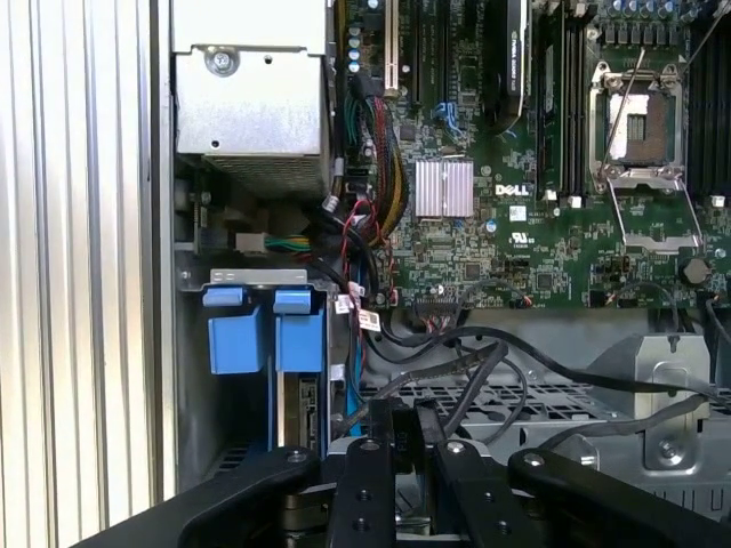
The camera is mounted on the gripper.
the disk located at (304, 413) z distance from camera ... 21.5 centimetres
closer to viewer the surface at (158, 40) vs the surface at (419, 95) ... the surface at (158, 40)
farthest of the surface at (105, 142) and the surface at (239, 87) ... the surface at (105, 142)
lens-to-surface at (109, 368) distance ... 34.6 centimetres
